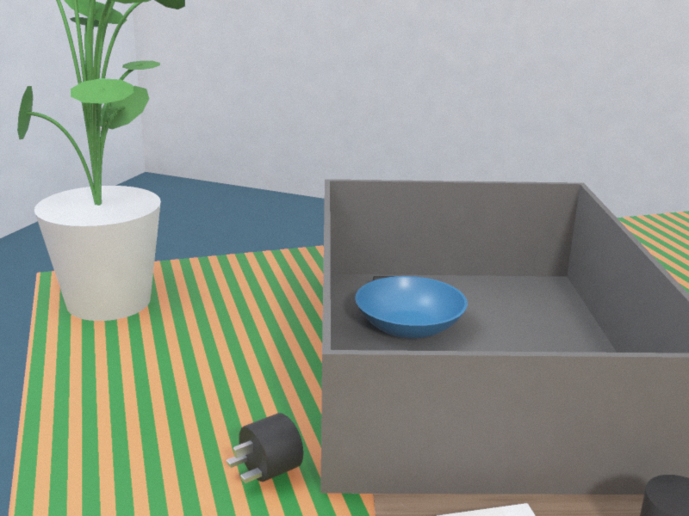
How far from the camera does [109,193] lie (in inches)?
34.88

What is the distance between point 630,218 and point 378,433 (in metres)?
0.74

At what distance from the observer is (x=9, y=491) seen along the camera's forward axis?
1.86 m

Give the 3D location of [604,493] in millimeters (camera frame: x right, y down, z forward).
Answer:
(197, 178, 610)

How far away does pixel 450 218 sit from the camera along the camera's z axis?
3.087ft

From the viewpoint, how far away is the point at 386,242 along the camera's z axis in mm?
952

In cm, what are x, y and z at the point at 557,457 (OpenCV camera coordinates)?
(15.8, 14.8, 59.7)

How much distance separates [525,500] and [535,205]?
1.383 feet

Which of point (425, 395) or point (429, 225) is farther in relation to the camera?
point (429, 225)

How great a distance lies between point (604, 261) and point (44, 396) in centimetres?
56.8

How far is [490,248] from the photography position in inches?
37.68

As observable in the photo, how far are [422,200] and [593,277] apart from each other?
0.21 meters

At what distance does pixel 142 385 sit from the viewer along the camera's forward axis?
2.430ft

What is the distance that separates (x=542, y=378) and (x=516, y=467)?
77 mm

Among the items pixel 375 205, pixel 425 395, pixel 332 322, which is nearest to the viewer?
pixel 425 395

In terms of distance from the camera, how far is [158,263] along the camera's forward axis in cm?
99.7

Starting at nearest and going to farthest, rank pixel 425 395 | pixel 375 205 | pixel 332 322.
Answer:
pixel 425 395 → pixel 332 322 → pixel 375 205

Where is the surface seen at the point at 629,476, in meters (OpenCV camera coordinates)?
(0.213, 0.164, 0.604)

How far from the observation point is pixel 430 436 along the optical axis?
0.59 metres

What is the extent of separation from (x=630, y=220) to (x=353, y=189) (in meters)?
0.48

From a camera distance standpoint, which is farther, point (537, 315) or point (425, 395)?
point (537, 315)

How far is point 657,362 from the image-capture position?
56.6 cm

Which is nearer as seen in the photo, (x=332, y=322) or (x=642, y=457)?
(x=642, y=457)
